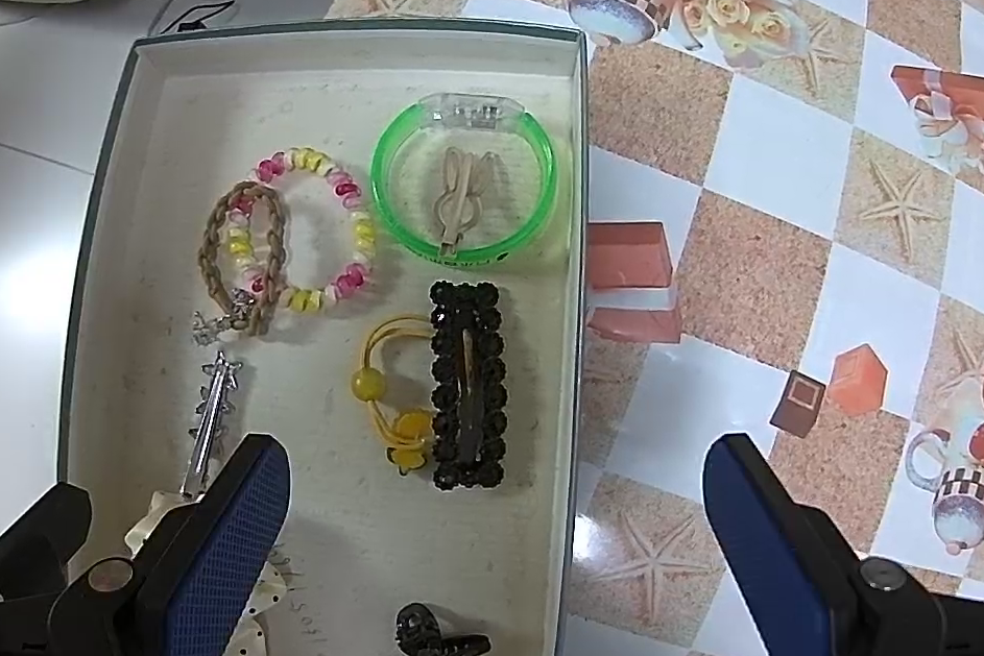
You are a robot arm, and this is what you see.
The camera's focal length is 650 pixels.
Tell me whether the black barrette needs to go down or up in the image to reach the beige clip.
up

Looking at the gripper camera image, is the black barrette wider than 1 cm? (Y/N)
Y.

